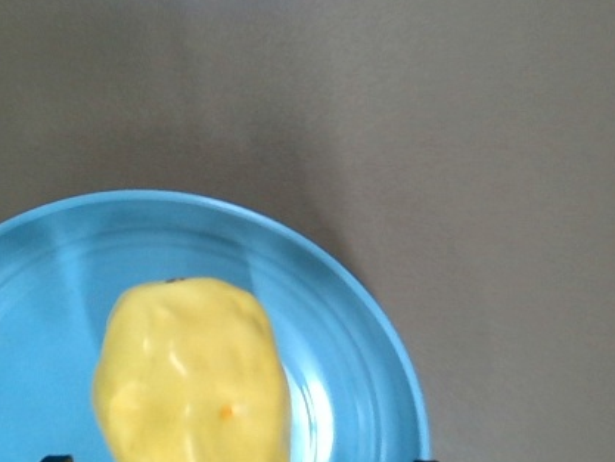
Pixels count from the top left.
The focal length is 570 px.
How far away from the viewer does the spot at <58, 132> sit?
Approximately 8.0 in.
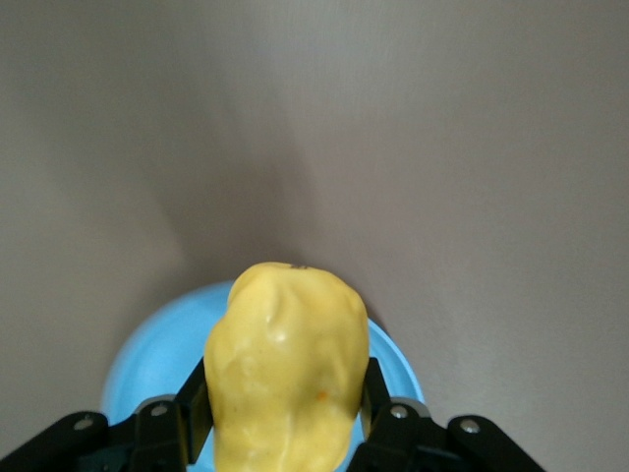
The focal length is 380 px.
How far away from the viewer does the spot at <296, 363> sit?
Approximately 5.0 in.
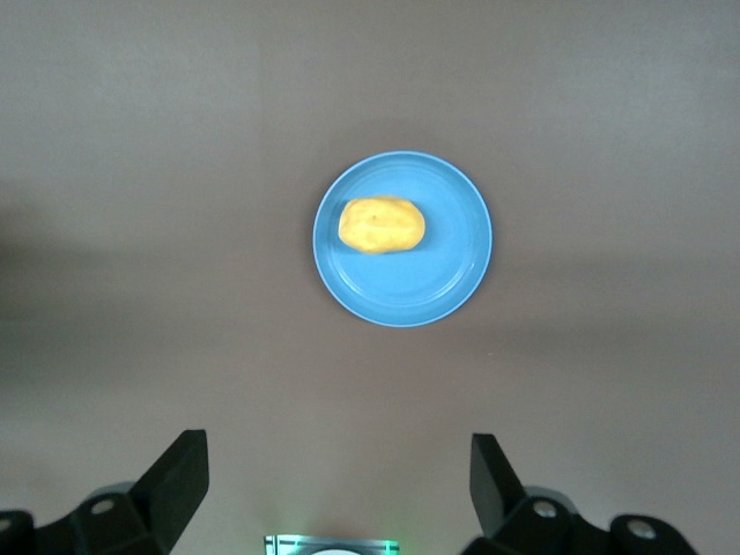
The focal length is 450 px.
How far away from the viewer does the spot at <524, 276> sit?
Approximately 20.8 in.
